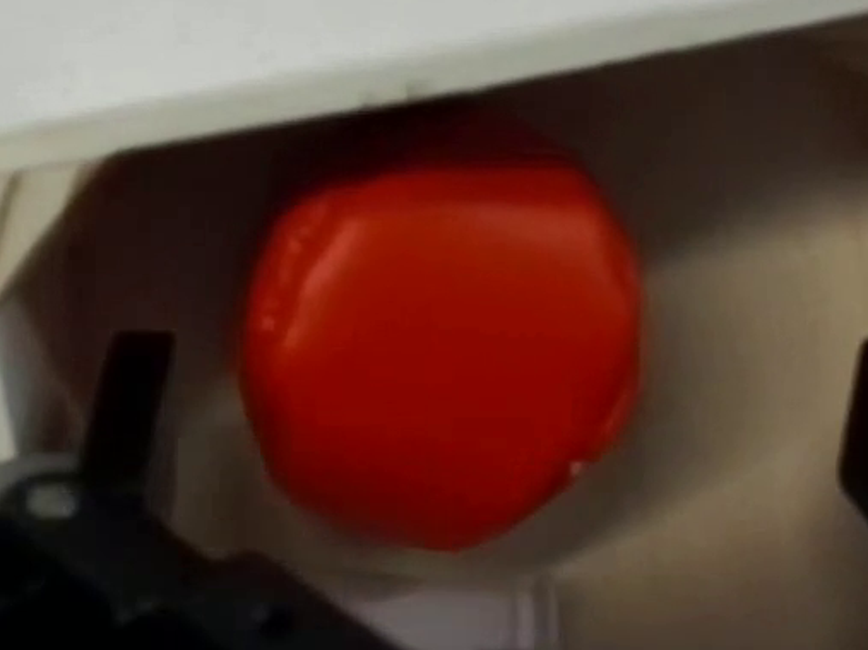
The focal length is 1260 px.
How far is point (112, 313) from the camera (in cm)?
19.5
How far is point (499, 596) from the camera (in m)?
0.199
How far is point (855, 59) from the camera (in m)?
0.182
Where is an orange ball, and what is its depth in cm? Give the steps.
Pixel: (439, 358)
Edges: (277, 481), (594, 189)
Span in pixels = sqrt((594 - 277)^2 + (481 - 189)^2) = 431 px
Real span ≈ 5.2 cm
Distance = focal length * real span / span in pixels = 1260 * 5.2 / 431 = 15.2 cm
